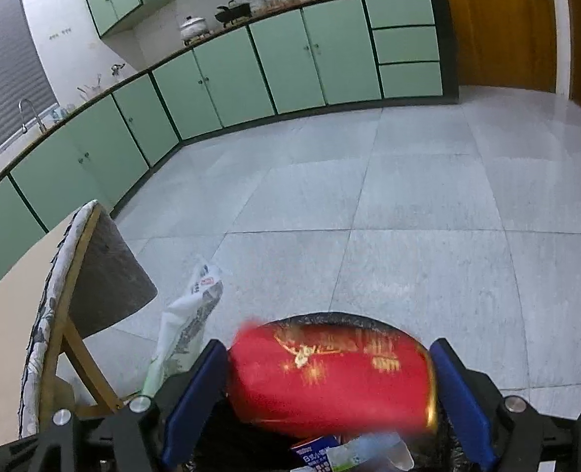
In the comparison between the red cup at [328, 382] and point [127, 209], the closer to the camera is the red cup at [328, 382].
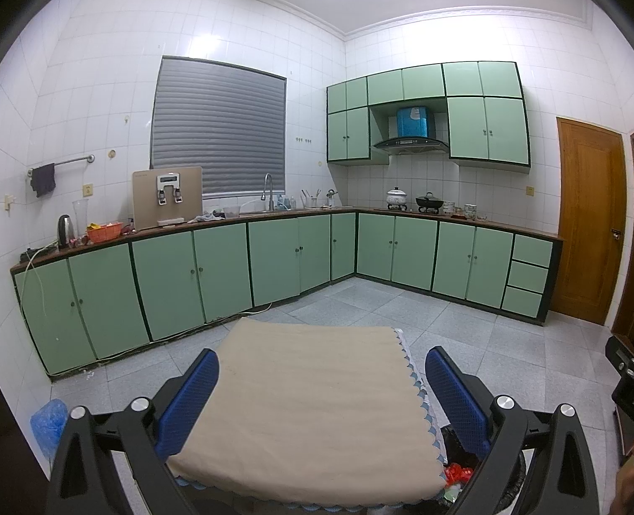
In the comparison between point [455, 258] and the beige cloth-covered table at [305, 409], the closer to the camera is the beige cloth-covered table at [305, 409].
